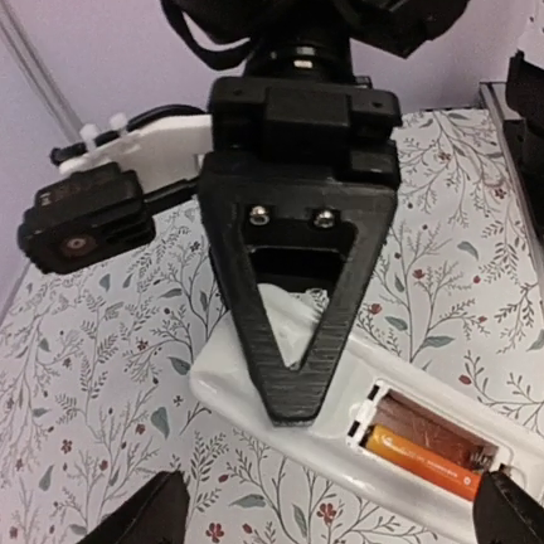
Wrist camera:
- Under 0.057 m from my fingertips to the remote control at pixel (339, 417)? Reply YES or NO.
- YES
